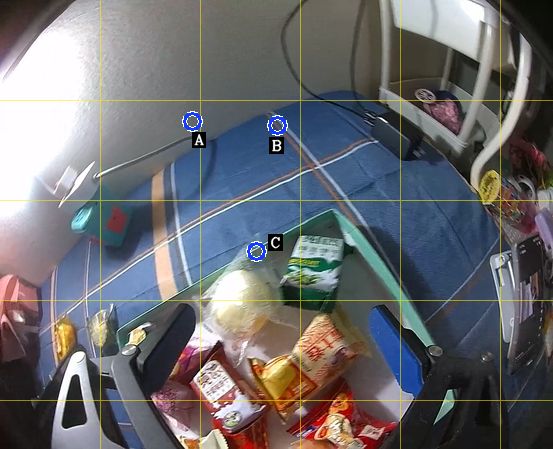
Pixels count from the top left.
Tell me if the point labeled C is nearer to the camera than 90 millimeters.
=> No
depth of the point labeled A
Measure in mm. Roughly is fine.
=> 293
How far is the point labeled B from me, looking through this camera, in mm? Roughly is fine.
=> 318
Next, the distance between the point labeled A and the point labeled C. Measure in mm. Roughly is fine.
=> 262
